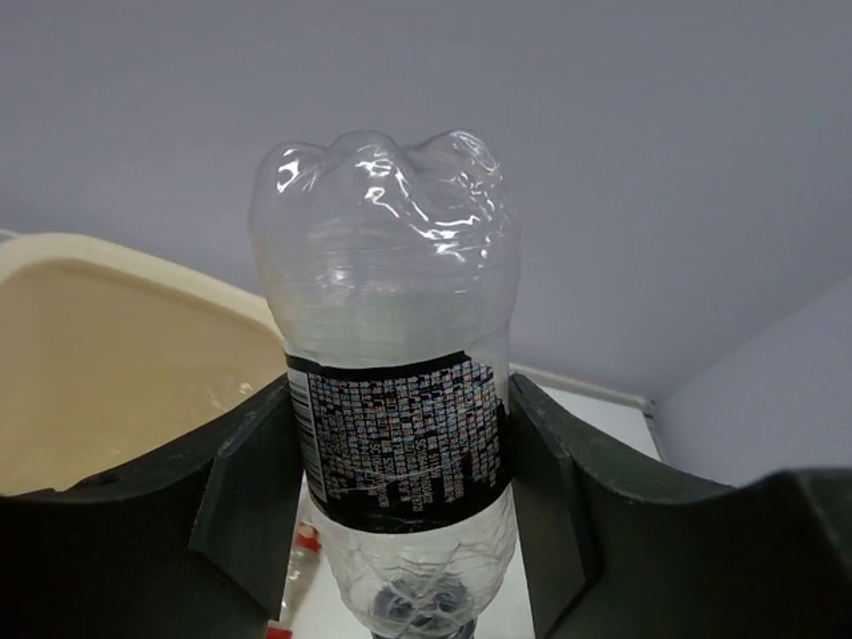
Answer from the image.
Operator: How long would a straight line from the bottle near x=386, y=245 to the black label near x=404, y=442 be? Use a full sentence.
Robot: A straight line from the bottle near x=386, y=245 to the black label near x=404, y=442 would be 44 mm long.
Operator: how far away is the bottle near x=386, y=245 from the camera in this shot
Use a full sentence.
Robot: Along the camera's viewing axis, the bottle near x=386, y=245 is 113 mm out.
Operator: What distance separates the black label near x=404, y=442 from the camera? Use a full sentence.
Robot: Along the camera's viewing axis, the black label near x=404, y=442 is 116 mm out.
